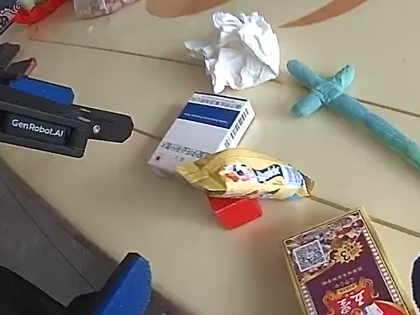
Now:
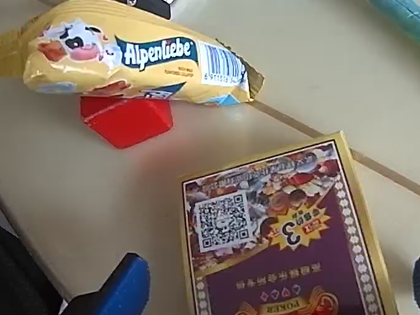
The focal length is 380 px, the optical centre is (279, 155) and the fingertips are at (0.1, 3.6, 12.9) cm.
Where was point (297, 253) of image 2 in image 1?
[349, 264]
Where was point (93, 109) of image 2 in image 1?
[221, 206]
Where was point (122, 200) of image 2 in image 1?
[239, 256]
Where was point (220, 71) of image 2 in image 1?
[292, 180]
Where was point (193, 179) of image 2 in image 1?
[289, 238]
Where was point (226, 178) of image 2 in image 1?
[307, 235]
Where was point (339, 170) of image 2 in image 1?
[364, 224]
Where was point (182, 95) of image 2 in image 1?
[274, 195]
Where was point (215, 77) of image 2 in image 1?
[291, 184]
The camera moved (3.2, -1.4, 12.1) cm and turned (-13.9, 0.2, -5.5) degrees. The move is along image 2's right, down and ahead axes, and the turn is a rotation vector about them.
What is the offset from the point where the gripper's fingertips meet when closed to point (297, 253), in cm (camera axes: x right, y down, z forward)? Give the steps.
In image 1: (349, 264)
Lens distortion: small
Without the rotation = (349, 264) rotated by (13.9, -0.2, 5.5) degrees = (339, 175)
Shift in y = 175 - 253 = -78 px
Pixels from centre = 175 - 155 = 20 px
Depth = (focal length · move down - pixels from centre · move ahead) / shift = (380 · (-1.4) - 20 · 12.1) / (-78) = (-532 - 242) / (-78) = -774 / (-78) = 9.9 cm
Right of the camera = (x - centre x) · depth / focal length = (297 - 279) · 9.9 / 380 = 0.5 cm
Down from the camera = (y - centre y) · depth / focal length = (253 - 155) · 9.9 / 380 = 2.6 cm
Offset = (right, down, depth) - fingertips = (0.5, 2.6, 9.9) - (0.1, 3.6, 12.9) = (0.4, -1.0, -3.0) cm
Between the fingers? maybe
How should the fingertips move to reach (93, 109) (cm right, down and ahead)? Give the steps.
In image 1: (221, 206)
Lens distortion: too large to triangulate
Depth by eye ≈ 13.5 cm
Right of the camera ≈ -7.3 cm
Down from the camera ≈ -1.8 cm
Offset = (right, down, depth) - fingertips = (-7.3, -1.8, 13.5) - (0.1, 3.6, 12.9) = (-7.4, -5.4, 0.6) cm
Between the fingers? no
